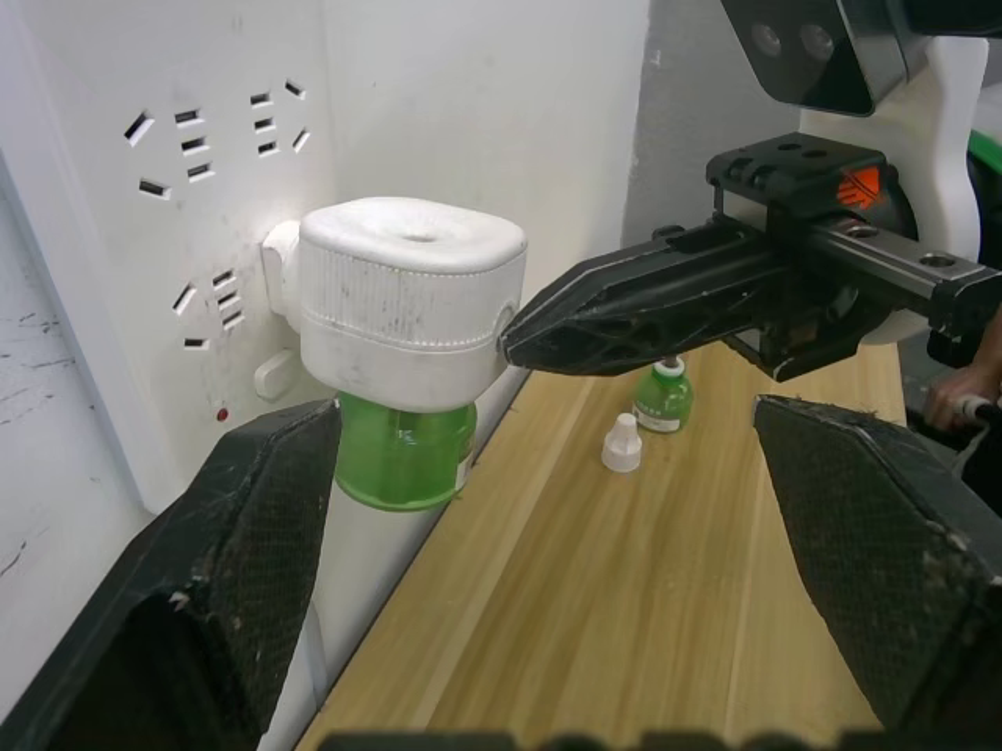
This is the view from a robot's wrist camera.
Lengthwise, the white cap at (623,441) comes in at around 1.7 inches.
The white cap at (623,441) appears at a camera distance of 17.2 inches.
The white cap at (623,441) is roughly 1.1 inches across.
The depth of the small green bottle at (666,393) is 18.4 inches.
